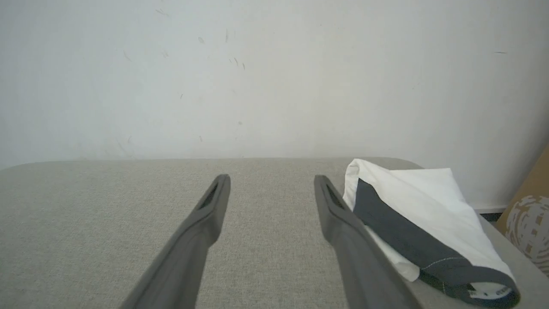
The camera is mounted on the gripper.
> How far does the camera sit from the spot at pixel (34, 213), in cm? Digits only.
33.2
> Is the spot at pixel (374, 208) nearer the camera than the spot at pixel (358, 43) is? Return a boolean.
true
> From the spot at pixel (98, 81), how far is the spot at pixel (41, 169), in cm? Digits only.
26.7
